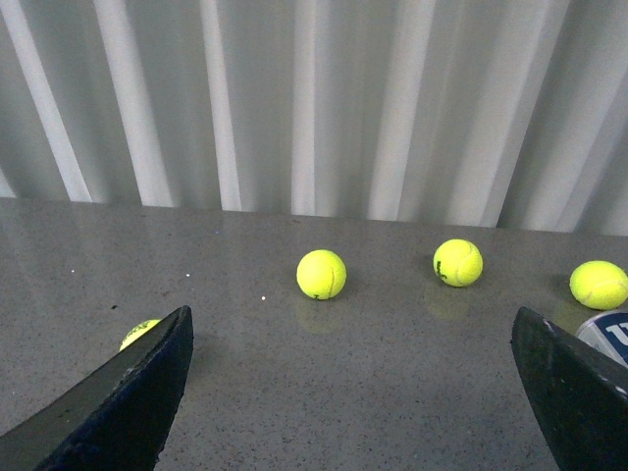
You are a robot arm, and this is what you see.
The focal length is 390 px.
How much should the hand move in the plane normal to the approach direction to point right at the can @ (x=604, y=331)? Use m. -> 0.238 metres to the right and 0.161 metres down
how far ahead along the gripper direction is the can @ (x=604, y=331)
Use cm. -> 16.9 centimetres
